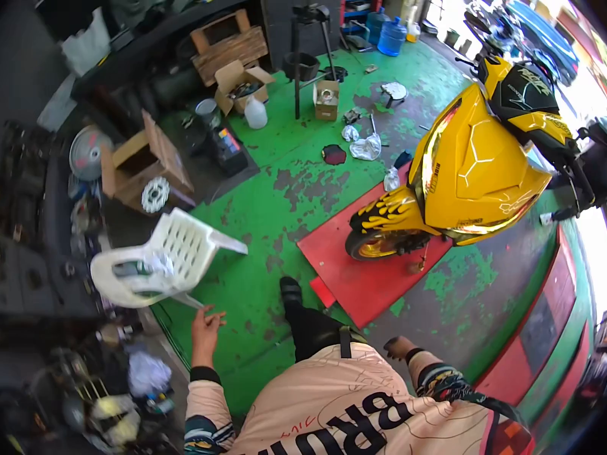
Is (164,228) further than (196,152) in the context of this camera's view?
No

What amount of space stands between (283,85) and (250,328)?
1.802m

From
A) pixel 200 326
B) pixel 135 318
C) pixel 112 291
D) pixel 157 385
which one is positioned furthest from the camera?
pixel 135 318

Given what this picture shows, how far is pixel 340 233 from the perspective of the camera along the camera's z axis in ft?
4.114

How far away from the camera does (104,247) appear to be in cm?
122.2

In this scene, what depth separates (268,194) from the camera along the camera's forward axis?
150.0cm

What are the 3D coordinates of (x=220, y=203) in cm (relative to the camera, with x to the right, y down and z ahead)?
(-55.9, -16.1, 150.8)

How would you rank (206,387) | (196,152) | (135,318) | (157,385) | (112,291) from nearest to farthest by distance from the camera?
(206,387)
(112,291)
(157,385)
(135,318)
(196,152)

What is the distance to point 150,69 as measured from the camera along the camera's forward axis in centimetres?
119.5

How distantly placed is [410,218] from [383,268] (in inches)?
21.52

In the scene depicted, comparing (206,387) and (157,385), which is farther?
(157,385)

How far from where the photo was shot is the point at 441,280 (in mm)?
1321

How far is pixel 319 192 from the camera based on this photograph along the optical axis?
58.44 inches

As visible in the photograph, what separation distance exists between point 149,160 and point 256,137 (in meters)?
0.878

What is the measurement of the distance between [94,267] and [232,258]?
0.872 meters

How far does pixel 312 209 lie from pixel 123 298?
114.5 centimetres

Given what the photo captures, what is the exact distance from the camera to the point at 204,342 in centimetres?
45.0

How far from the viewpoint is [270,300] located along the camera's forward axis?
1295mm

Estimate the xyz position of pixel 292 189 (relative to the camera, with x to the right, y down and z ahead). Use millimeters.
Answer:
(-73, -246, 1511)

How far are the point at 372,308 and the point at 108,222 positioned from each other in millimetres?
2018

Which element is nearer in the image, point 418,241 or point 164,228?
point 418,241

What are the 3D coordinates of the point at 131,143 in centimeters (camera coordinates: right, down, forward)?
(-107.8, -52.6, 110.1)

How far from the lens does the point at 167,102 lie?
1.507 m
